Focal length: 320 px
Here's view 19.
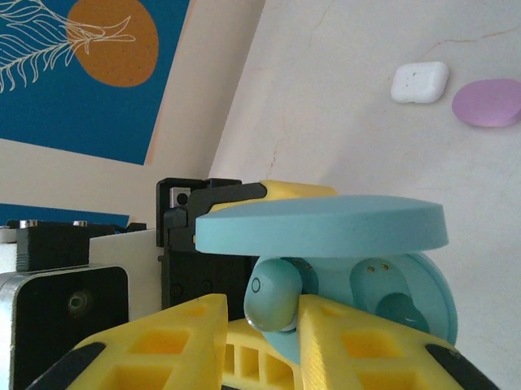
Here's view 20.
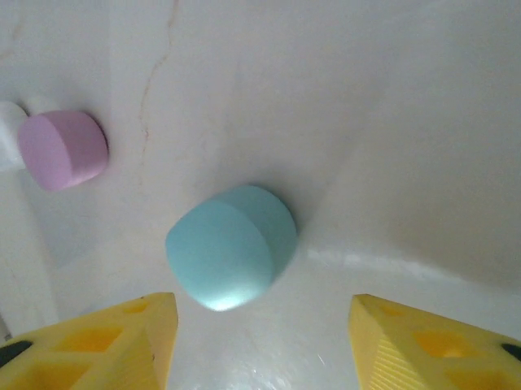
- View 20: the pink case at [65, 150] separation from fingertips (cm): 12.6
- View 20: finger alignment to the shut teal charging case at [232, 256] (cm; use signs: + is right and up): [-1.0, +1.1]
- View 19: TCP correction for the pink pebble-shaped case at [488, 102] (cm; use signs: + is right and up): [+20.7, +1.9]
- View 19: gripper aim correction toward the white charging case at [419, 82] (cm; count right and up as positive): [+17.3, +2.8]
